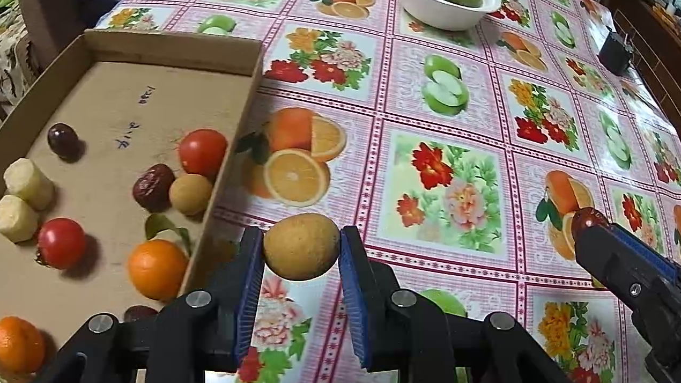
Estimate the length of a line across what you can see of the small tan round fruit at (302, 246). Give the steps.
True span ≈ 2.3 cm
Edge pixels: (296, 215), (309, 280)
Span in the image = √((309 - 296)² + (280 - 215)²) = 66 px
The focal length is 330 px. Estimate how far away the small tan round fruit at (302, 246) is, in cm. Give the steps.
Depth = focal length × true span / span in the image = 330 × 2.3 / 66 = 11.5 cm
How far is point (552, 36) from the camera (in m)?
0.388
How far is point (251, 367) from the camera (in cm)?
15.0
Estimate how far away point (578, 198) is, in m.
0.217
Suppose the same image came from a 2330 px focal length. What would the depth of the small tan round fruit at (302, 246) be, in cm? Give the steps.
Depth = focal length × true span / span in the image = 2330 × 2.3 / 66 = 81.2 cm
